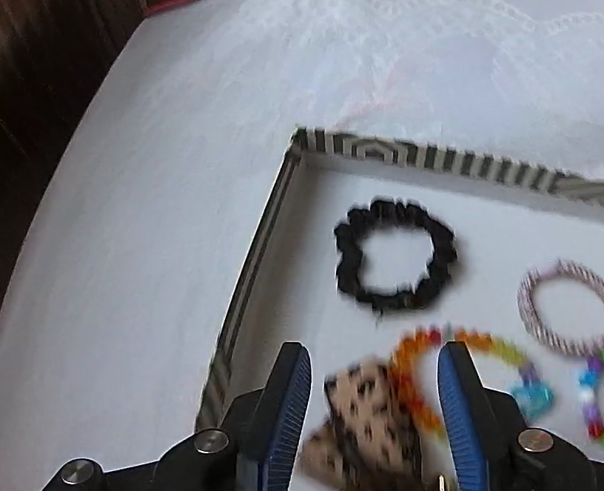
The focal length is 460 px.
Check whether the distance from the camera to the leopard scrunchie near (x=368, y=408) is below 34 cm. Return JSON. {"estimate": true}
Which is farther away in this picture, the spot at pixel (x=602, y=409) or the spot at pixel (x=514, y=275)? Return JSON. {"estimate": "spot at pixel (x=514, y=275)"}
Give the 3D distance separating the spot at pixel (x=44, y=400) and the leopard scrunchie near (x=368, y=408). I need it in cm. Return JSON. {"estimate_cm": 18.0}
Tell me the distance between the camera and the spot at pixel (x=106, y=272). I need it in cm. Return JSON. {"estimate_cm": 25.0}
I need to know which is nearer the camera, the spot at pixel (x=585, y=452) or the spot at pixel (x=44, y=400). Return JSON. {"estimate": "spot at pixel (x=585, y=452)"}
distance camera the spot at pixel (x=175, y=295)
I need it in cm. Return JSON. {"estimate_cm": 24.0}
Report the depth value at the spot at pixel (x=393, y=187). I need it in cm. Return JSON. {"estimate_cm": 25.6}
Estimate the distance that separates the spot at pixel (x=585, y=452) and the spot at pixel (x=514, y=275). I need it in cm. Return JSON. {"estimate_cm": 10.2}
